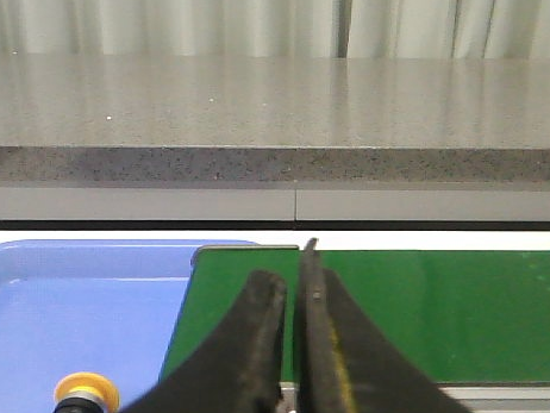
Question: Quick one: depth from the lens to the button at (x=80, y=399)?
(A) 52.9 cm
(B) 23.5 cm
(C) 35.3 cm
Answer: C

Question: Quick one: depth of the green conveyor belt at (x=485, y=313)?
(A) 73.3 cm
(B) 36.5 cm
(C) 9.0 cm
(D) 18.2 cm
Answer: B

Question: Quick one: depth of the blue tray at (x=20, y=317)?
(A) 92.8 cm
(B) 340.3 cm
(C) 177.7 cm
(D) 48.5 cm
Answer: D

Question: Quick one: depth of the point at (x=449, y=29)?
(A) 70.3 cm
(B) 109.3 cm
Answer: B

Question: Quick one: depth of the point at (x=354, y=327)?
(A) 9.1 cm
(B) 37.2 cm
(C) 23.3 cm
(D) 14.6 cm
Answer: A

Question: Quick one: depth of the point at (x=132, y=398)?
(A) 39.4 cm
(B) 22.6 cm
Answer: A

